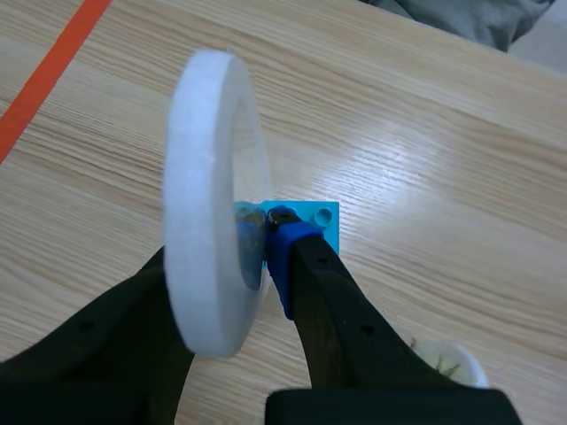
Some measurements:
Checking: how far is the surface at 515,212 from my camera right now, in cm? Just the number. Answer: 27
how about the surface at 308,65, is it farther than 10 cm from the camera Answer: yes
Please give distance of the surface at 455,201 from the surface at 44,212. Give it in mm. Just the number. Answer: 299
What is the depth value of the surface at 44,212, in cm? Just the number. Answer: 24
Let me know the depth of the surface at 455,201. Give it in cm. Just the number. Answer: 26
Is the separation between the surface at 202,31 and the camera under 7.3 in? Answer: no
